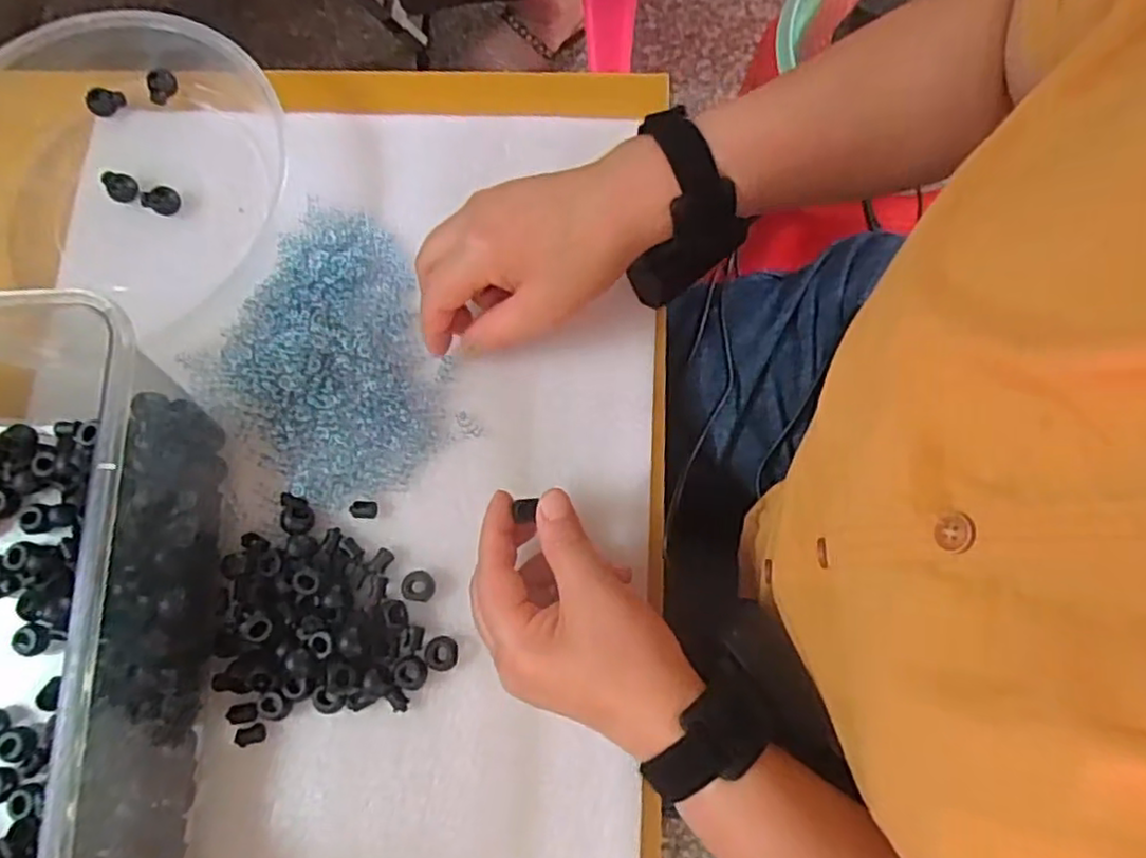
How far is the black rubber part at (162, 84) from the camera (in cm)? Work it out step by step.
Edges: (162, 68), (162, 105)
Physical span ≈ 2.4 cm
Apparent span = 105 - 68 = 37 px
Focal length ≈ 730 px
Depth = focal length · physical span / apparent span = 730 · 2.4 / 37 = 47.4 cm
